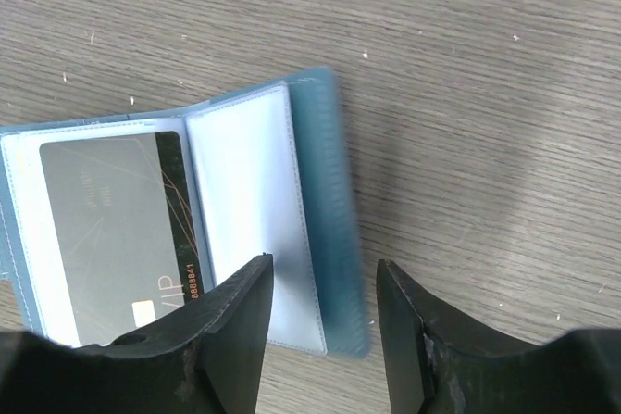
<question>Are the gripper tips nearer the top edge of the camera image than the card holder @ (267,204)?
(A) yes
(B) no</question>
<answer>(B)</answer>
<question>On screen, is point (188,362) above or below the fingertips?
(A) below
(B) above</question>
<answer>(A)</answer>
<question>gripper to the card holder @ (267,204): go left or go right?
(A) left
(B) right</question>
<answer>(A)</answer>
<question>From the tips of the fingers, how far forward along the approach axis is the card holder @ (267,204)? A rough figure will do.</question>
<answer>24 mm</answer>
